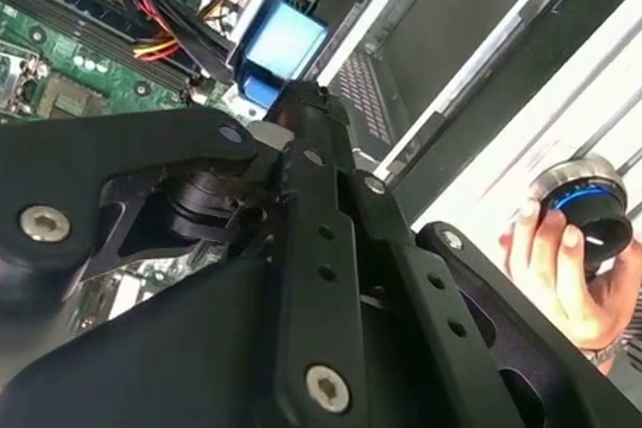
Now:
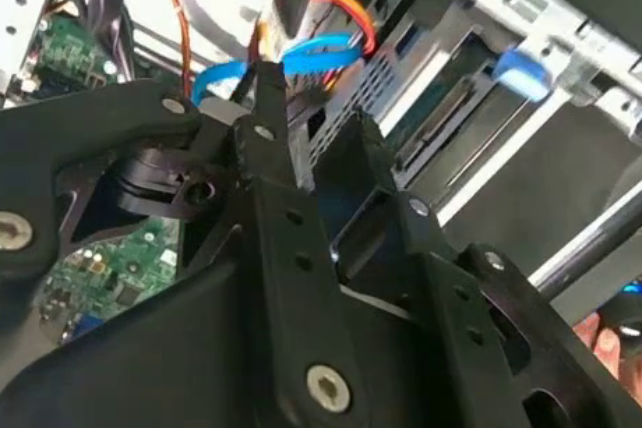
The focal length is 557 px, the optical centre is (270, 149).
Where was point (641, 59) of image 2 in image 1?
out of view
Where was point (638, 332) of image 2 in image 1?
[604, 241]
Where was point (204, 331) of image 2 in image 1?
on the gripper
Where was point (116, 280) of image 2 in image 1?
hidden
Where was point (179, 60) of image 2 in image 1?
out of view
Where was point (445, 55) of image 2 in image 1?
out of view
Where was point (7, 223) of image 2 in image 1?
on the gripper
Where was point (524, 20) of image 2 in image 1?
out of view
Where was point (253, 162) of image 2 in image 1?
on the gripper
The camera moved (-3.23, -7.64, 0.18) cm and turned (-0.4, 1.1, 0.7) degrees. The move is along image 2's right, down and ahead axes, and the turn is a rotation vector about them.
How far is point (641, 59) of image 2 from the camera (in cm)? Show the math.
Same point in image 1: out of view, so can't triangulate
Estimated depth ≈ 15.6 cm
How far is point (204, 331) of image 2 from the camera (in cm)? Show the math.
Same point in image 1: it moves with the camera, so can't triangulate
Estimated depth ≈ 7.1 cm
